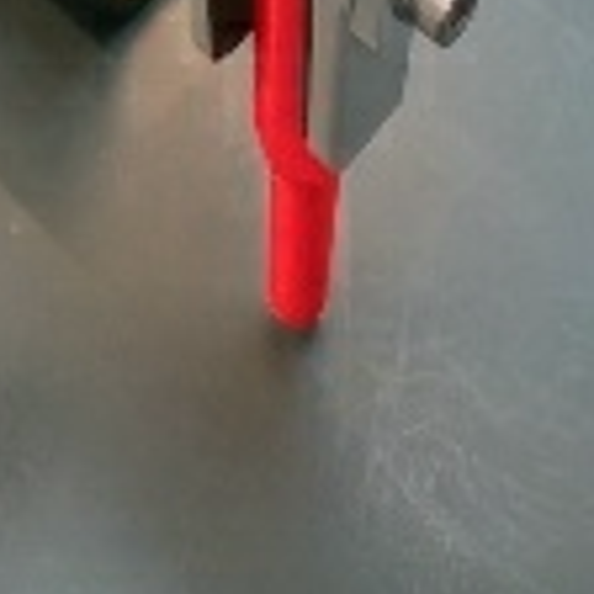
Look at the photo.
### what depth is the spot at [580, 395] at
about 206mm

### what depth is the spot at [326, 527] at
about 190mm

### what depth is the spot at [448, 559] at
about 189mm

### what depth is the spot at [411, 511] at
about 193mm

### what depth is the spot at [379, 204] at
about 223mm

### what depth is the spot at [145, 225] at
about 216mm

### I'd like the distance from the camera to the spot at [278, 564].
about 186mm

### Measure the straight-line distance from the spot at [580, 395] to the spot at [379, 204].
about 62mm

